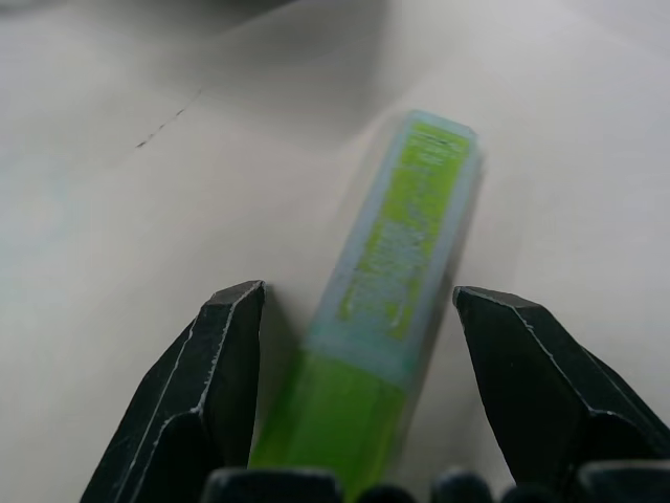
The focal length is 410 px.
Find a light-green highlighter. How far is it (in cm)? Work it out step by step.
Location: (403, 240)
Opposite edges: (329, 283), (436, 331)
Apparent span = sqrt((436 - 329)^2 + (331 - 283)^2) = 117 px
Actual span ≈ 3.3 cm
Distance from the camera = focal length * actual span / apparent span = 410 * 3.3 / 117 = 11.6 cm
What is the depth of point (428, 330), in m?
0.113
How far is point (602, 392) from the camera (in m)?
0.061
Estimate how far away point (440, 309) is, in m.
0.116
